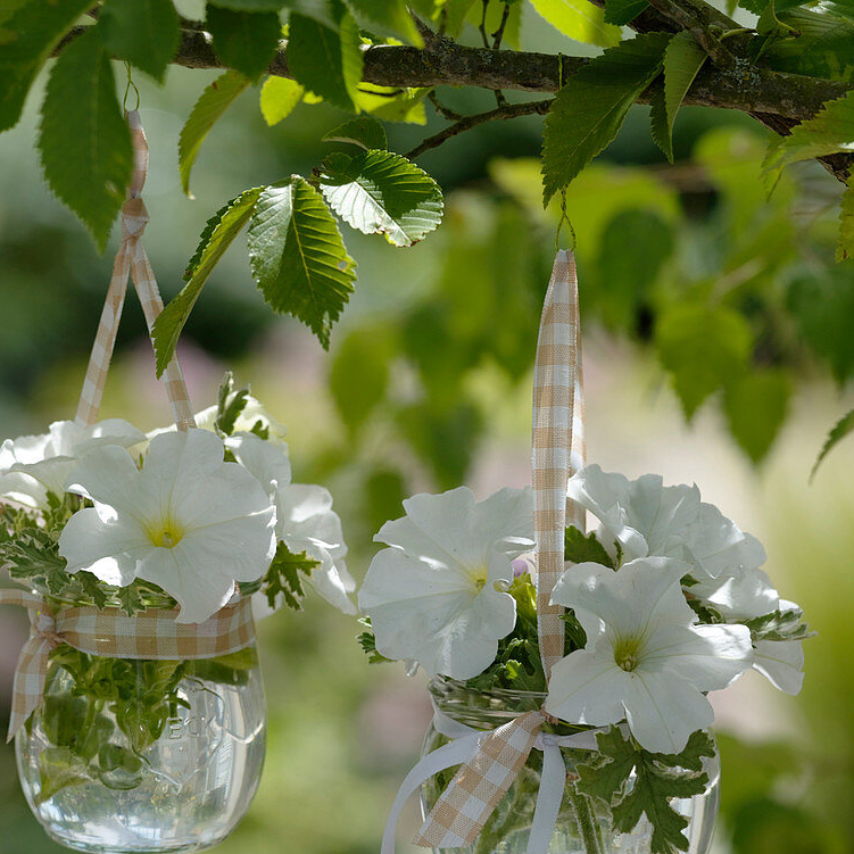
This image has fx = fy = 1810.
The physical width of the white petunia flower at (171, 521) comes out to 2.5 inches.
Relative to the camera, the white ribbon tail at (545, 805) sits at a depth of 21.7 inches.
